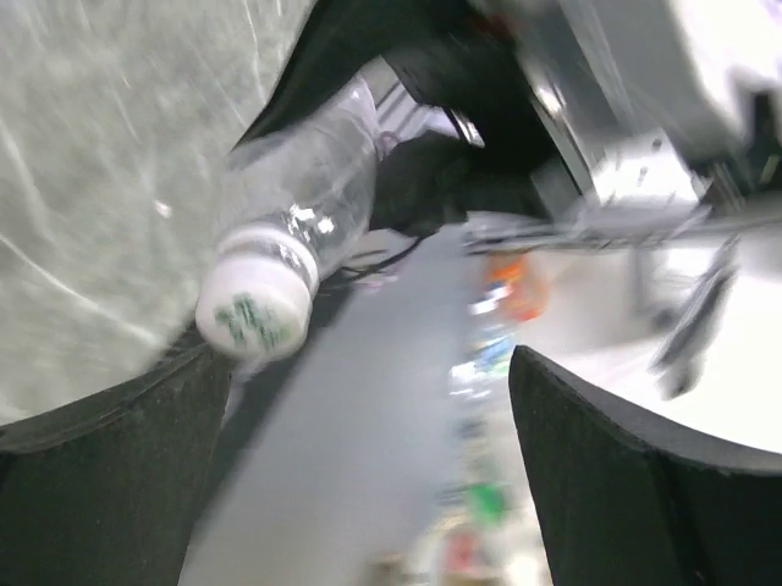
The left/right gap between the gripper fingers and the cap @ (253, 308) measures 3 cm to the left.
